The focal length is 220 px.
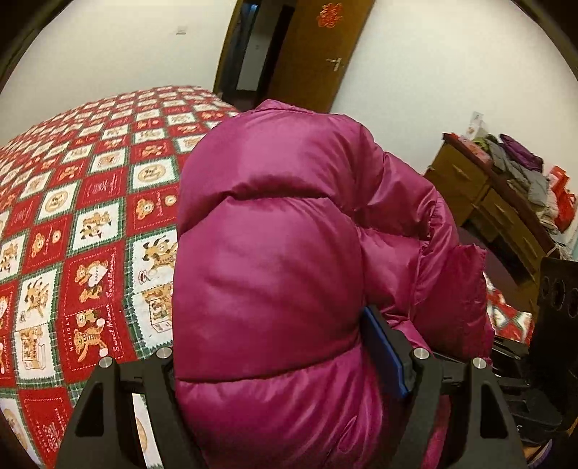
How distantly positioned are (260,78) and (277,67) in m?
1.587

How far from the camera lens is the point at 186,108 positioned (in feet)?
1.811

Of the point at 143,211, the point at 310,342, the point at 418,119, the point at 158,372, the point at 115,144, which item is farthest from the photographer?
the point at 418,119

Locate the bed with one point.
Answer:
[72, 202]

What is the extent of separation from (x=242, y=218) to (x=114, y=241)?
0.760 feet

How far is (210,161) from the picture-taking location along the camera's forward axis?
0.099 m

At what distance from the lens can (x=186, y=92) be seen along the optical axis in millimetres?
711

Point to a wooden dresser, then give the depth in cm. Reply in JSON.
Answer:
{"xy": [481, 202], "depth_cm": 73.6}

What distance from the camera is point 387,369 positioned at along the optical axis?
7.7 centimetres

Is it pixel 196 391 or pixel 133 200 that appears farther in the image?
pixel 133 200

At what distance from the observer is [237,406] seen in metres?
0.062

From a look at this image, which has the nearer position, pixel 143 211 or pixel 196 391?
pixel 196 391

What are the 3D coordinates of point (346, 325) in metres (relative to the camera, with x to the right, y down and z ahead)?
(0.026, 0.036, 0.097)

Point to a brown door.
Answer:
(318, 54)

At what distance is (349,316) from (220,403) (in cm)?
6.7

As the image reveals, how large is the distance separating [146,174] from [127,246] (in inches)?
6.30

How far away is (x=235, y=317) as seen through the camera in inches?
2.89

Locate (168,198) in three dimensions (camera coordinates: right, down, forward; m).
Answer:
(-0.176, -0.072, 0.282)

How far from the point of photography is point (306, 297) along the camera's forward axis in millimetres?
84

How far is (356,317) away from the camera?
102mm
